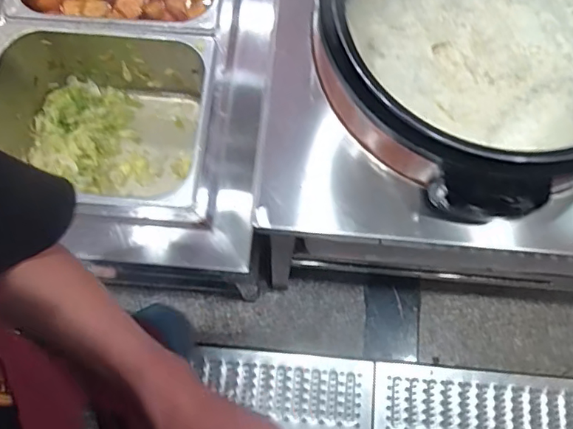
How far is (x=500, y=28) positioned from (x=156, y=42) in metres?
0.497

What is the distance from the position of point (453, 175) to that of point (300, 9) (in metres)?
0.324

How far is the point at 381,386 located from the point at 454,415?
196mm

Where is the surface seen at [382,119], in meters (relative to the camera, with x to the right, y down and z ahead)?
(0.116, -0.115, 0.634)

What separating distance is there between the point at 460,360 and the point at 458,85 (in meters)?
0.859

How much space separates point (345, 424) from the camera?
1333 mm

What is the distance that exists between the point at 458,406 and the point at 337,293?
0.416 metres

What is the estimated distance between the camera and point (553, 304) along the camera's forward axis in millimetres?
1409

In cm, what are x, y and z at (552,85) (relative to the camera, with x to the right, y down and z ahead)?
(37.7, -18.4, 74.5)

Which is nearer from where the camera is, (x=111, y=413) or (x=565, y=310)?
(x=111, y=413)

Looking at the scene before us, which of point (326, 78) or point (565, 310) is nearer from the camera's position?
point (326, 78)

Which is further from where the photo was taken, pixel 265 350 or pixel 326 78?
pixel 265 350

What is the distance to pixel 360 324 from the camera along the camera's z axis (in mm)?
1392

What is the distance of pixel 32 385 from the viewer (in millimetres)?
257

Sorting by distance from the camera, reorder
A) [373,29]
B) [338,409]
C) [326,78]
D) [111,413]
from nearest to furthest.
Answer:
[111,413] < [326,78] < [373,29] < [338,409]

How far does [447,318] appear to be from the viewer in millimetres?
1394

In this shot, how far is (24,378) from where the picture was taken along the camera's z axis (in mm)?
252

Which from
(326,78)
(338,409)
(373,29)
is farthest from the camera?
(338,409)

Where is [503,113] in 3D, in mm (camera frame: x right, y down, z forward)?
(303, -141, 732)

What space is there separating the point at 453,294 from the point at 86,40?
1.101 meters

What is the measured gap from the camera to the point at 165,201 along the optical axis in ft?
2.224

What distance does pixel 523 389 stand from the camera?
4.423ft

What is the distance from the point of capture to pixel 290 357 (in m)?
1.372
